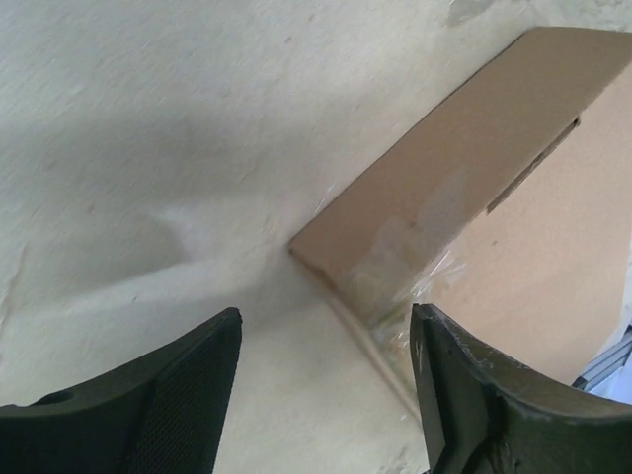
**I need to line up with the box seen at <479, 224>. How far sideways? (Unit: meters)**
Right: 0.056 meters.

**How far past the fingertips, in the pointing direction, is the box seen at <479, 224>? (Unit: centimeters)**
3.2 centimeters.

